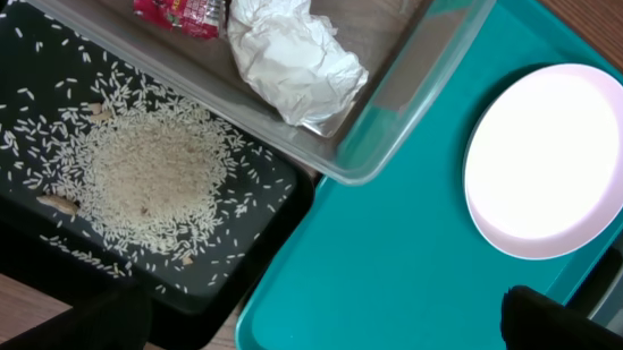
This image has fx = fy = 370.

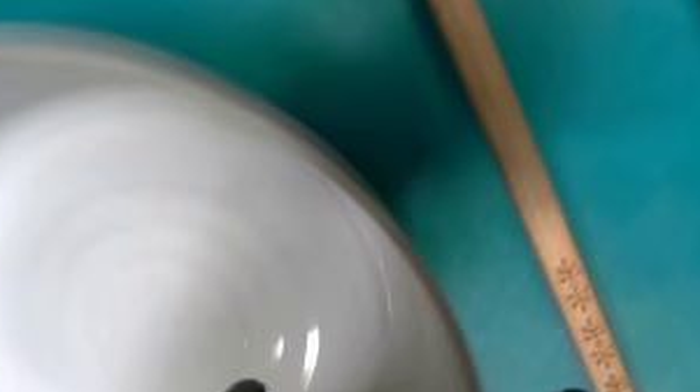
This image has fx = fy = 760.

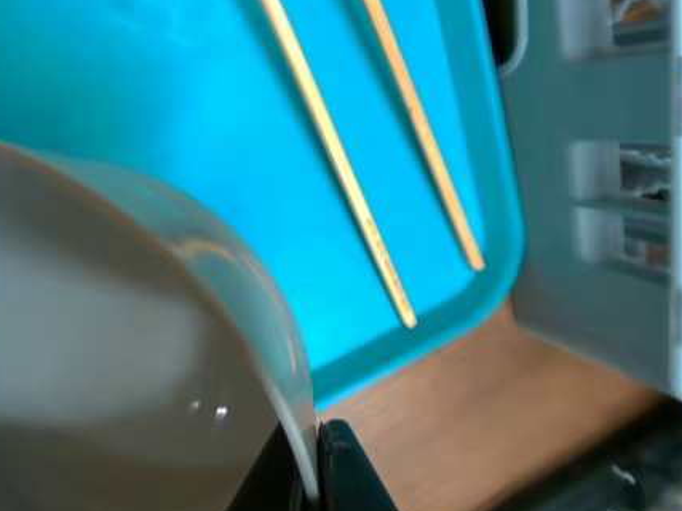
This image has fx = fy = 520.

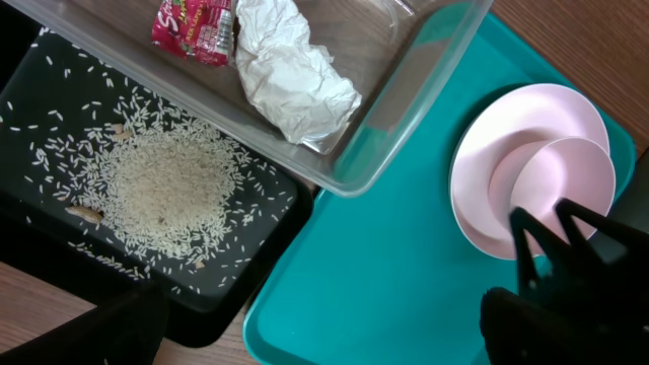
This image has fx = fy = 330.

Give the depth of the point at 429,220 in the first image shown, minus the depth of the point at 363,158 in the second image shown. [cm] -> 20.8 centimetres
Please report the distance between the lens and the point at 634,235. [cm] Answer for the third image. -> 23.6 centimetres
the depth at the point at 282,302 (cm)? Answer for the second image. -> 13.9 centimetres
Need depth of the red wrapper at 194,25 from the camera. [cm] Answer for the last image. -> 25.8 centimetres
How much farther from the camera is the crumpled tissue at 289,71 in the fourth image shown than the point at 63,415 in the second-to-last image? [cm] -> 12.1 centimetres
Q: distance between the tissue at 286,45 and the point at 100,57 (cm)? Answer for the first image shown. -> 14.3 centimetres
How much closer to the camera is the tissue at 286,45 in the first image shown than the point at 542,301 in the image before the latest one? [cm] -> 5.0 centimetres
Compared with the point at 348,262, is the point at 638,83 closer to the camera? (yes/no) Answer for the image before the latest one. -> yes
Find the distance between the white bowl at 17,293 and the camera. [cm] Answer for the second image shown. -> 14.1 centimetres
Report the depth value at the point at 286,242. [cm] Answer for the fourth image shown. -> 31.5 centimetres
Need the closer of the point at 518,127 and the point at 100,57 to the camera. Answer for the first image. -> the point at 100,57
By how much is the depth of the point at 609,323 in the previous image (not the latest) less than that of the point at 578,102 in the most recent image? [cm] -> 6.9 centimetres
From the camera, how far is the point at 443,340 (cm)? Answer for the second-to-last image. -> 28.6 centimetres
